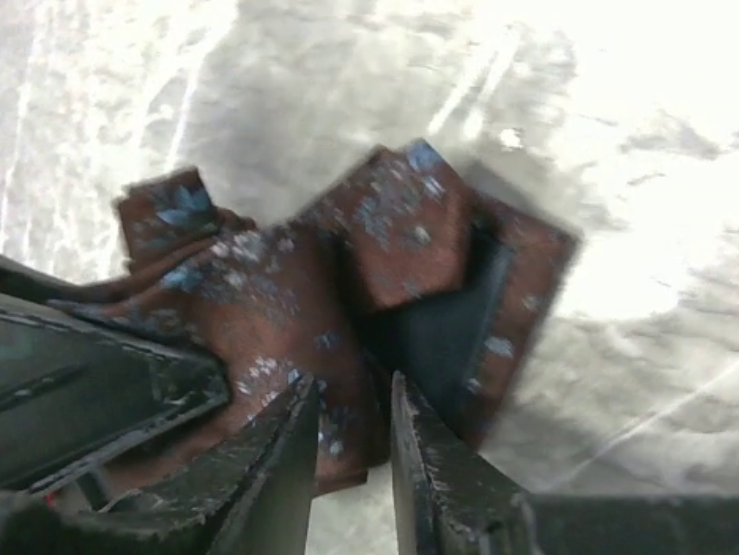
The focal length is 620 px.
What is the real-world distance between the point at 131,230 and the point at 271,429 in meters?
0.090

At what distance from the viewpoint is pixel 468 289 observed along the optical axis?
0.463ft

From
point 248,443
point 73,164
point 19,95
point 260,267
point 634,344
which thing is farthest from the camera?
point 19,95

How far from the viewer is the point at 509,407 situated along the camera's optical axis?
0.474 ft

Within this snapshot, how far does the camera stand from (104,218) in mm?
303

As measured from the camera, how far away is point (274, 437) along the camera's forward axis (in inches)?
4.04

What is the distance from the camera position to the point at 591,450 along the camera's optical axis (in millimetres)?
130

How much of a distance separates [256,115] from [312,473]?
11.7 centimetres

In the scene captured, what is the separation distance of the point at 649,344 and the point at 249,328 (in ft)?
0.298

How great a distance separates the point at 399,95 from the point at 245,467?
10.5 cm

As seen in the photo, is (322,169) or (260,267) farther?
(322,169)

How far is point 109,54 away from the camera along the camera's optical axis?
0.277 m

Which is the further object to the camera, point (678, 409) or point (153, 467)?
point (153, 467)

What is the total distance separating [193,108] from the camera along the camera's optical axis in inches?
9.11

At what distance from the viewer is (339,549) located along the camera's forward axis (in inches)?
7.79

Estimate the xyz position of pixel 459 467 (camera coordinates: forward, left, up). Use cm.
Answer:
(8.8, -1.3, -2.7)

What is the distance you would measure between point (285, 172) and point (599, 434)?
12.0 cm

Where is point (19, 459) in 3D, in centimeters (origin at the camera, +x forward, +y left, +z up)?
(15.0, 8.6, -4.5)

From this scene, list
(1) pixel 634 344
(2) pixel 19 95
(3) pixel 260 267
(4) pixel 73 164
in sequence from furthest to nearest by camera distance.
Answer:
(2) pixel 19 95 → (4) pixel 73 164 → (3) pixel 260 267 → (1) pixel 634 344

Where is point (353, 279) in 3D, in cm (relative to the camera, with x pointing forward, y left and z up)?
(15.5, 0.4, -0.1)

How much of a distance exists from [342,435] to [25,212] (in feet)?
1.079

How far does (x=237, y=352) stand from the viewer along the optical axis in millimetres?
157

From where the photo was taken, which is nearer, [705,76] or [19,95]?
[705,76]
